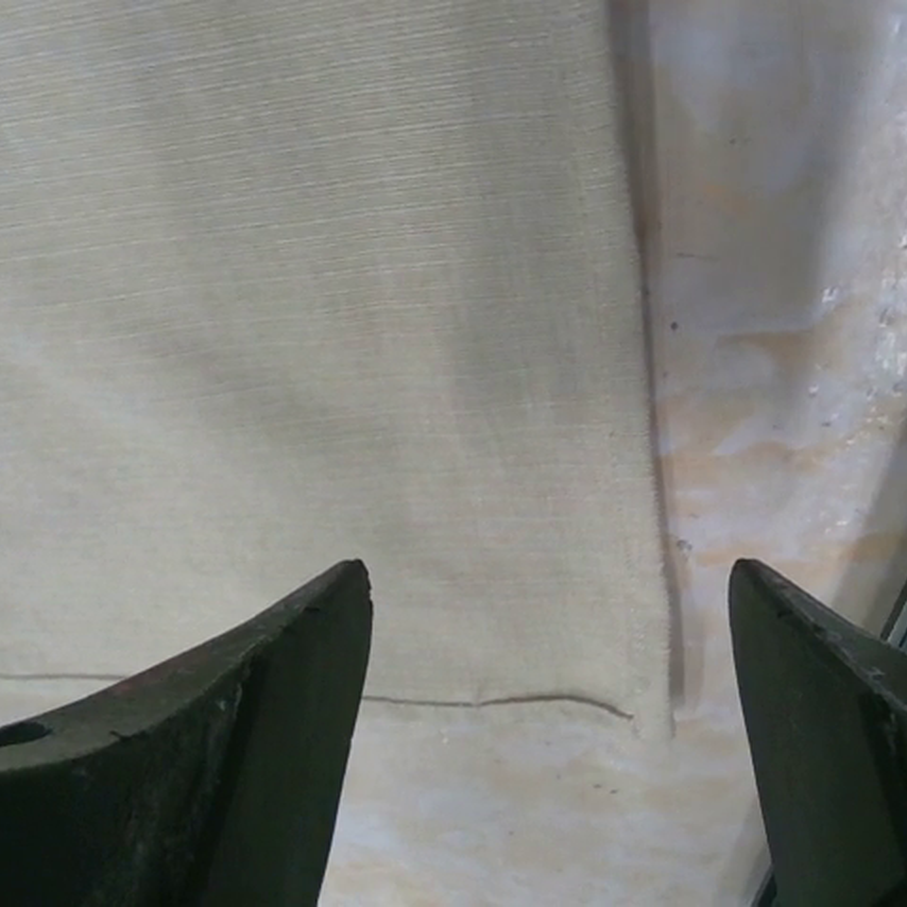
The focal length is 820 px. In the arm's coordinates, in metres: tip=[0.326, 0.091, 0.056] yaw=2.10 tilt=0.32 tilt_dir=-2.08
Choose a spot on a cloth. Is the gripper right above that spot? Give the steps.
Cloth: pixel (206, 310)
Going straight down, the gripper lands at: (583, 446)
Error right in the picture: about -0.084 m
Error up in the picture: about 0.027 m
Picture right, in the arm's axes = (cos(yaw), sin(yaw)) = (cos(2.10), sin(2.10)) = (-0.505, 0.863)
Picture up, in the arm's axes = (-sin(yaw), cos(yaw)) = (-0.863, -0.505)
Move = error right * picture right + error up * picture up = -0.084 * (-0.505, 0.863) + 0.027 * (-0.863, -0.505) = (0.019, -0.086) m
Target = tip + move = (0.326, 0.091) + (0.019, -0.086) = (0.345, 0.005) m
Distance to move = sqrt(0.019^2 + (-0.086)^2) = 0.088 m
Lined up (within 0.02 m)? 0.088 >= 0.02, so no
